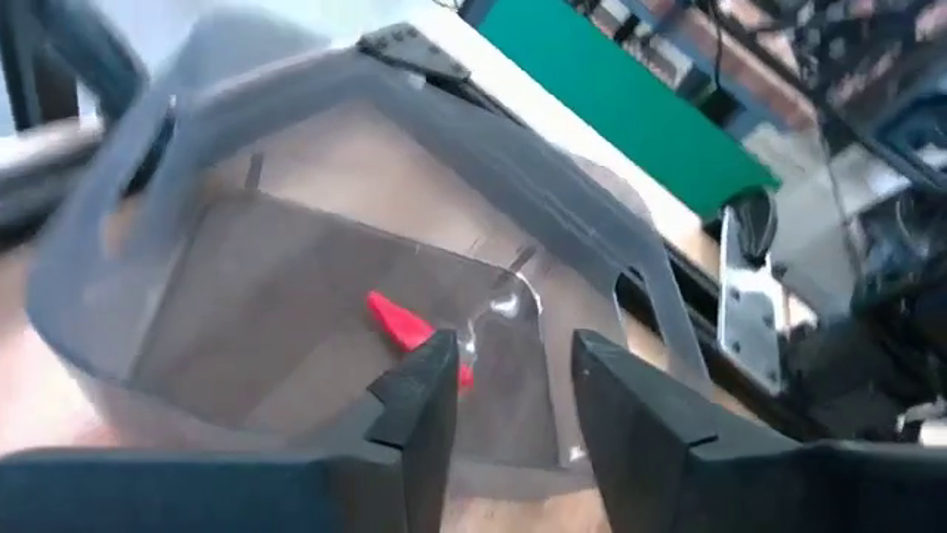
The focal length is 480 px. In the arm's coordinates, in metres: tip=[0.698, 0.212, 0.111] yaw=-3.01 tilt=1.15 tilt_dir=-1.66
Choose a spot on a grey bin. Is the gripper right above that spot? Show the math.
Grey bin: pixel (344, 185)
Where the gripper would land: (383, 492)
Error right in the image ≈ -0.046 m
Error up in the image ≈ 0.146 m
Image right, in the arm's axes = (cos(yaw), sin(yaw)) = (cos(-3.01), sin(-3.01)) = (-0.991, -0.131)
Image up, in the arm's axes = (-sin(yaw), cos(yaw)) = (0.131, -0.991)
Move = error right · image right + error up · image up = -0.046 · (-0.991, -0.131) + 0.146 · (0.131, -0.991) = (0.065, -0.139) m
Target = tip + move = (0.698, 0.212) + (0.065, -0.139) = (0.763, 0.073) m
Length of the move = √(0.065² + (-0.139)²) = 0.153 m
Lined up (within 0.02 m)? 0.153 ≥ 0.02, so no
